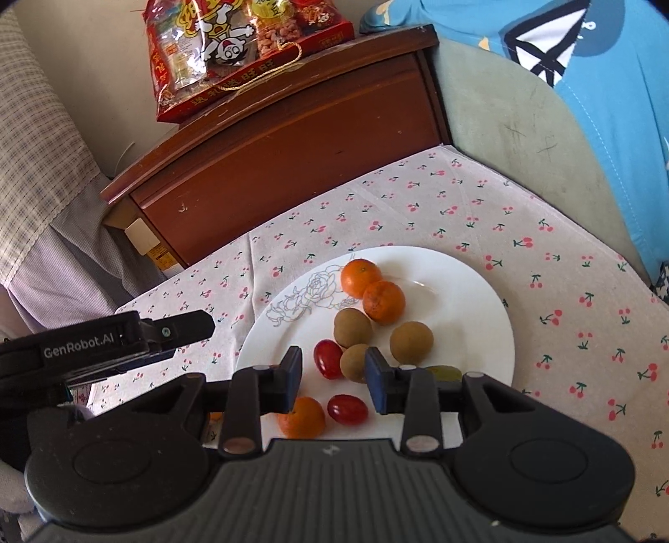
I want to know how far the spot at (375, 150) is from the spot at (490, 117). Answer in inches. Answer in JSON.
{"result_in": 6.3}
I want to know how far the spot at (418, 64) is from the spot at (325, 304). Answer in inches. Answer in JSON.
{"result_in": 12.5}
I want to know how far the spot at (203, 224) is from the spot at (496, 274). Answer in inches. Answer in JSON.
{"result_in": 14.9}
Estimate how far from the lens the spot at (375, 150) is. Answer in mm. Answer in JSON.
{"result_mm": 382}
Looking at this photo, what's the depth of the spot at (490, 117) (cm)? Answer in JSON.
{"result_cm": 26.5}
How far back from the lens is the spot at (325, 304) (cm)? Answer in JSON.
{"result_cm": 26.3}
